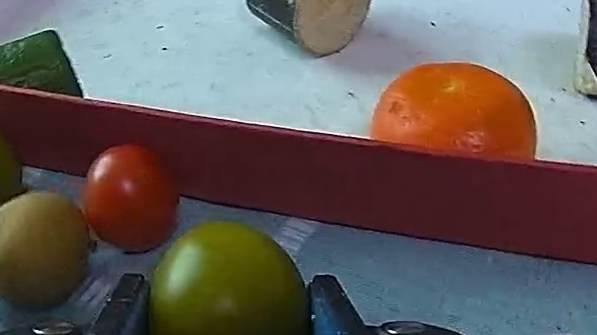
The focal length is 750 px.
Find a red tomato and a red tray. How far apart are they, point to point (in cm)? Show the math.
Red tomato: at (128, 196), depth ~ 19.0 cm
Red tray: at (437, 199), depth ~ 18.0 cm
Difference in the image plane ~ 7.7 cm
Depth difference = 19.0 - 18.0 = 1.0 cm
Distance = sqrt(difference in the image plane**2 + depth difference**2) = sqrt(7.7**2 + 1.0**2) = 7.8 cm
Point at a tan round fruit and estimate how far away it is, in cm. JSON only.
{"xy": [33, 249], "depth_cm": 17.4}
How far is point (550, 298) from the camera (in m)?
0.171
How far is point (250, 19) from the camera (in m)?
0.304
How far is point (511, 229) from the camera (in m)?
0.177
